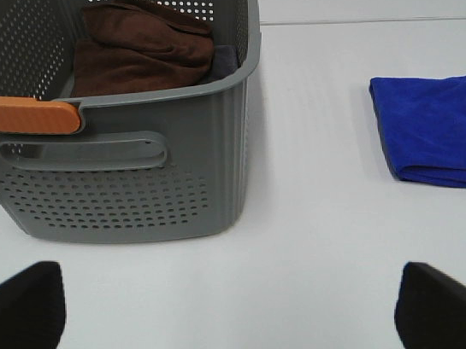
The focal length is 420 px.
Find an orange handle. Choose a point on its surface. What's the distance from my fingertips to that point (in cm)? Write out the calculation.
Where the fingertips would meet: pixel (232, 290), depth ~ 12.1 cm
Orange handle: pixel (16, 113), depth ~ 26.7 cm
Forward = object depth - fingertip depth = 26.7 - 12.1 = 14.6 cm
Right of the fingertips ~ -13.5 cm
Down from the fingertips ~ -7.3 cm
Total distance = sqrt(forward**2 + right**2 + down**2) = sqrt(14.6**2 + (-13.5)**2 + (-7.3)**2) = 21.2 cm
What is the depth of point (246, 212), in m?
0.438
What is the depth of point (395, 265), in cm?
39.5
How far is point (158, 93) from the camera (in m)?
0.266
